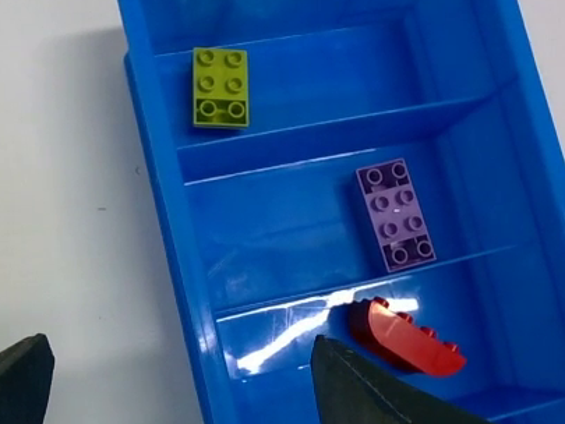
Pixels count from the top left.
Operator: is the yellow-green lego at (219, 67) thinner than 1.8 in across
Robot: Yep
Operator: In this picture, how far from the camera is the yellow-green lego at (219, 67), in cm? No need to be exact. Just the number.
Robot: 31
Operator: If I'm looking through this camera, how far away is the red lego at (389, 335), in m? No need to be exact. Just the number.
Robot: 0.29
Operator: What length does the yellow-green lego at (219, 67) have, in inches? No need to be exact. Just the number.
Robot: 2
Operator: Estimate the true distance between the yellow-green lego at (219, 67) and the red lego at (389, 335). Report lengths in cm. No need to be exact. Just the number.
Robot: 18
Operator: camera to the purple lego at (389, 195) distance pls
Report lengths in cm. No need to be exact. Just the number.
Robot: 32
